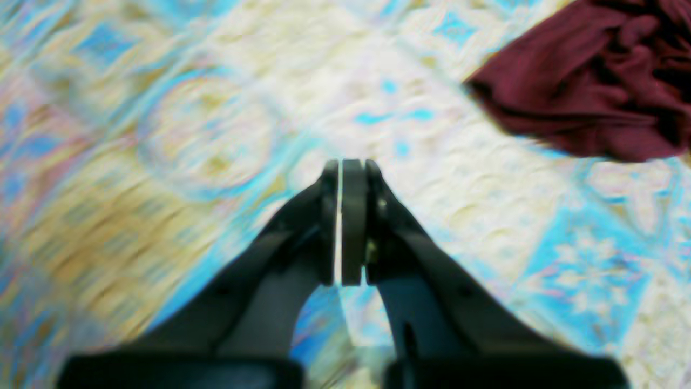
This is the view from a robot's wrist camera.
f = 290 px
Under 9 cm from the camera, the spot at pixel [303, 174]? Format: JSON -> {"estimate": false}
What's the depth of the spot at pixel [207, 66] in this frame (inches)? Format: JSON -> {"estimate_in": 7.8}
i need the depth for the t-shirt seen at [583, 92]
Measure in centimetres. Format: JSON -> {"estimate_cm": 21.7}
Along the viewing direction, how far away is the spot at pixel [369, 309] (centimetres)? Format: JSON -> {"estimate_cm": 18.8}
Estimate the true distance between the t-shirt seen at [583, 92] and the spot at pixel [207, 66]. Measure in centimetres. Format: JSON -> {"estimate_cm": 27.3}
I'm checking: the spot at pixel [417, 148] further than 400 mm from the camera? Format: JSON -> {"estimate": false}
